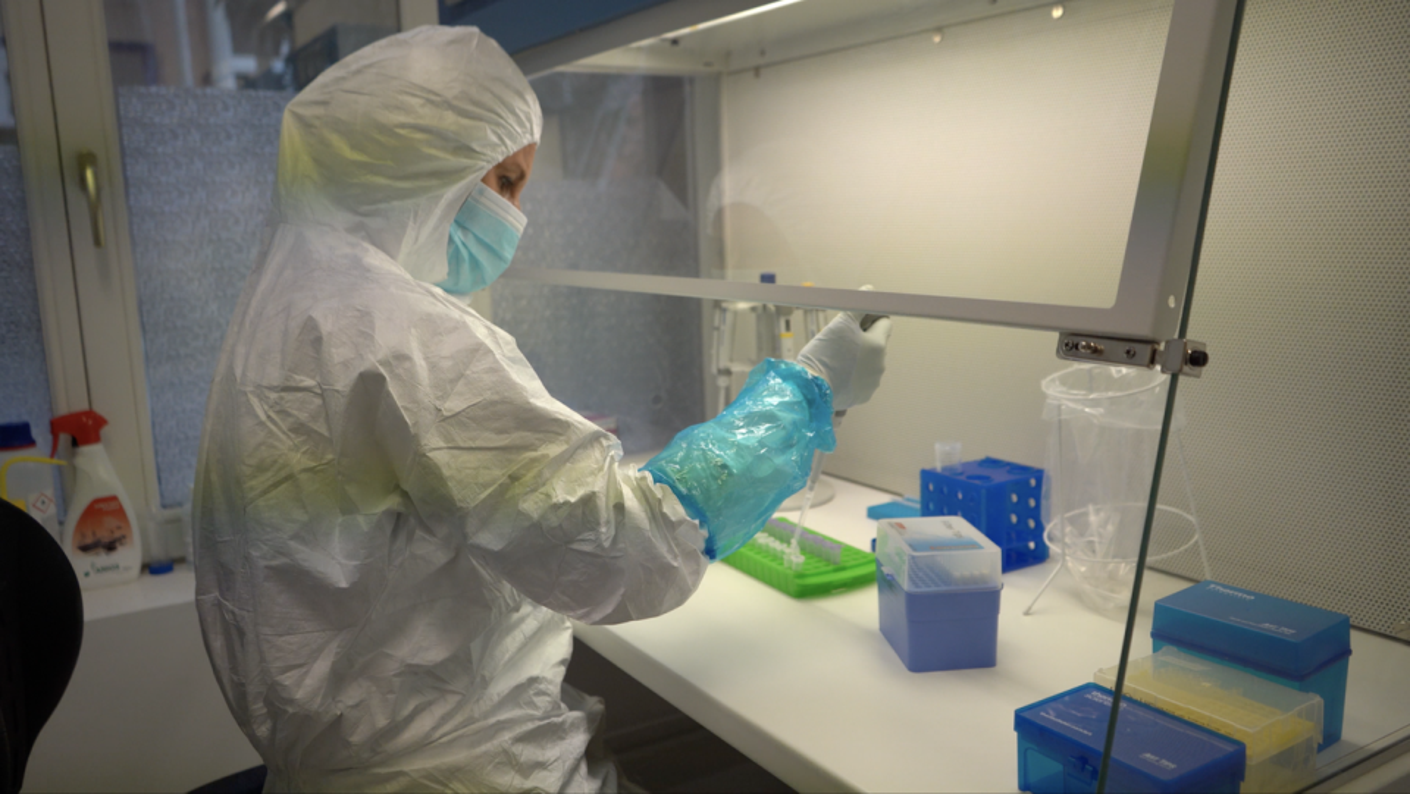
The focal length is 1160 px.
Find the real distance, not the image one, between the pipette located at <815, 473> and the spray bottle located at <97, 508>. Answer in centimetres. 92.0cm.
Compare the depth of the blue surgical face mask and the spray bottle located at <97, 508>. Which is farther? The spray bottle.
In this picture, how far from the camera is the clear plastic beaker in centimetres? 97.7cm.
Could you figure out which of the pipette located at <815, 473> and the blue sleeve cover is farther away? The pipette.
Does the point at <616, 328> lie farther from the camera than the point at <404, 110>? Yes.
